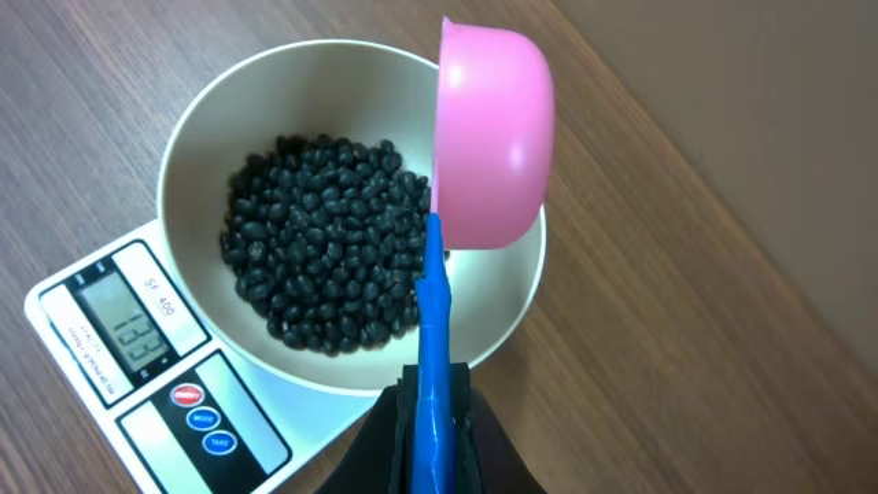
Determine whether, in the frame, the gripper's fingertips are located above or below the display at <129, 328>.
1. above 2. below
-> 2
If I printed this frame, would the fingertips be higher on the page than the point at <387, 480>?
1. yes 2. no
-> 1
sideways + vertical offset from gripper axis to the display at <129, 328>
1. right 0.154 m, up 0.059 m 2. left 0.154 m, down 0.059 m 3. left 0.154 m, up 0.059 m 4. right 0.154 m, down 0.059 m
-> 2
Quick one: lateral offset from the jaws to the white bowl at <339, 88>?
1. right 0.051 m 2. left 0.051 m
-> 2
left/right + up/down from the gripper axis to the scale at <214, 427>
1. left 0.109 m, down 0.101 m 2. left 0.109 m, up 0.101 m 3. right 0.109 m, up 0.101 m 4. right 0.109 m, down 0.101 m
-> 1
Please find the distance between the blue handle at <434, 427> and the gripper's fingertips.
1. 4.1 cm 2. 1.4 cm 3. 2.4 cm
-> 3
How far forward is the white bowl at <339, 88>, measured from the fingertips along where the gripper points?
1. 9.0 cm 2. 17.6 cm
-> 2
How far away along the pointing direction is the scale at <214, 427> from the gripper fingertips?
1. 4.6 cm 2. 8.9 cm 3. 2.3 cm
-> 2
